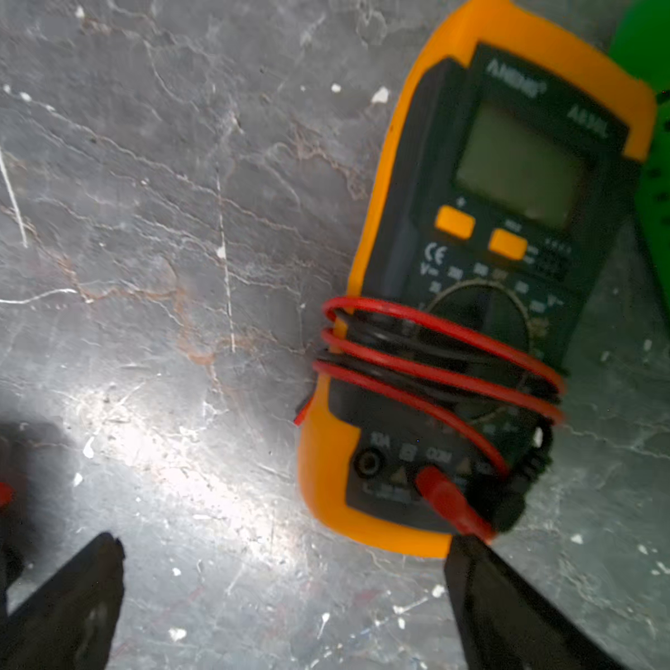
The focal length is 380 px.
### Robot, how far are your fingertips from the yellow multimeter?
approx. 11.5 cm

